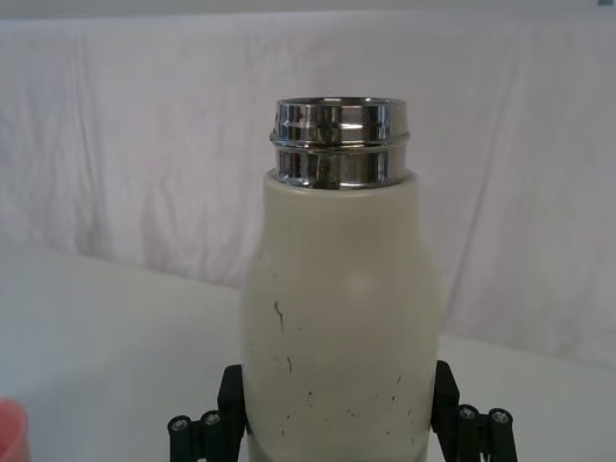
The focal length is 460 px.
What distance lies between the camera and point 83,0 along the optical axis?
0.910m

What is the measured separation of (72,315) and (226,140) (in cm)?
26.1

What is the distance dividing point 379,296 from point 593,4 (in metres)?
0.617

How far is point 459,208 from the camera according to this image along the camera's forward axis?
1.534 feet

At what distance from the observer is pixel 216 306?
0.510 metres

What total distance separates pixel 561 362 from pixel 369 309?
0.368m

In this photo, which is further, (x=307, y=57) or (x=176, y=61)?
(x=176, y=61)

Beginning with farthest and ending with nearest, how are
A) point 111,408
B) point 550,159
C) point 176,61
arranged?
point 176,61 → point 550,159 → point 111,408

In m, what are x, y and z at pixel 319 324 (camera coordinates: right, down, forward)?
(0.003, 0.027, 0.130)

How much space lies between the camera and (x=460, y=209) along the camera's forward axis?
1.534ft

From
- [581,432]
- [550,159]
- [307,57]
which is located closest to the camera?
[581,432]

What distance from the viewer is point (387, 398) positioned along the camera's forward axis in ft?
0.455

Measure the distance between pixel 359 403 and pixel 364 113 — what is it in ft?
0.276

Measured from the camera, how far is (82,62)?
61.8cm

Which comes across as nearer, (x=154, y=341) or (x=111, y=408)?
(x=111, y=408)

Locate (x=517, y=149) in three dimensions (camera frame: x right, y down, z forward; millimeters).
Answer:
(199, -77, 430)

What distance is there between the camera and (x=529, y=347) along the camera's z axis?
48.5 cm

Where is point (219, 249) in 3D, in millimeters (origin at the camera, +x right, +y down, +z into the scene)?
(-118, 24, 621)

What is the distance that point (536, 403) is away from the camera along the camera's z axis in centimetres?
36.2

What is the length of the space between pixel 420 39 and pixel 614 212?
244 mm

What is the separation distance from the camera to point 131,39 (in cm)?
57.7

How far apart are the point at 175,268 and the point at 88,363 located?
0.255 m

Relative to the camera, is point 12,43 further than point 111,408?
Yes
